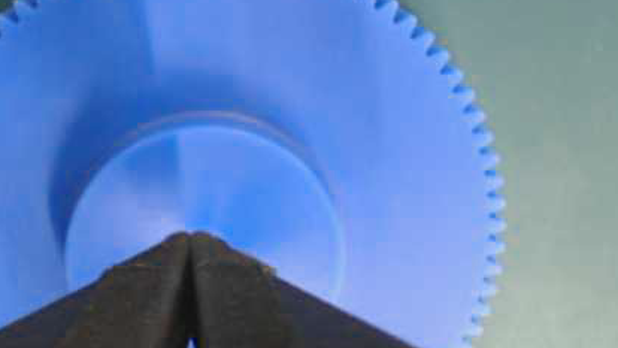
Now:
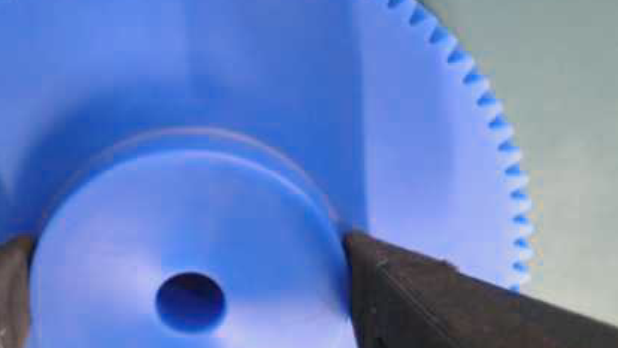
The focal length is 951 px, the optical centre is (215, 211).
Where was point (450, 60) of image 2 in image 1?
[428, 54]
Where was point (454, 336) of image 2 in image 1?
on the gripper
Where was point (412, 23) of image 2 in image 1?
[395, 22]
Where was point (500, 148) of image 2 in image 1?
[474, 132]
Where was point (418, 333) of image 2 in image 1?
on the gripper
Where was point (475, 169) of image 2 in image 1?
[452, 150]
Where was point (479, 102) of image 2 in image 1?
[455, 91]
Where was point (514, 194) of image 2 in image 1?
[487, 173]
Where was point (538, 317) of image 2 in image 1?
on the gripper
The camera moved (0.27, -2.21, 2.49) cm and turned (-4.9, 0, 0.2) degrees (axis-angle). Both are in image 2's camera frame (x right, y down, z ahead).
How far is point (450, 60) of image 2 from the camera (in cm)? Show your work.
Same point in image 1: (428, 54)
Lens distortion: small
Corrected for the turn = (428, 54) rotated by (4.9, 0, -0.2) degrees = (431, -32)
Disparity in y = -32 - 60 = -92 px
Pixels from centre = -32 - 211 = -243 px
Depth = (focal length × move down - pixels from centre × move ahead) / disparity = (951 × (-2.21) - (-243) × 2.49) / (-92) = (-2101.71 - (-605.07)) / (-92) = -1496.64 / (-92) = 16.3 cm
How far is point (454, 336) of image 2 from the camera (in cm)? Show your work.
Same point in image 1: it moves with the camera, so can't triangulate
Depth ≈ 11.0 cm
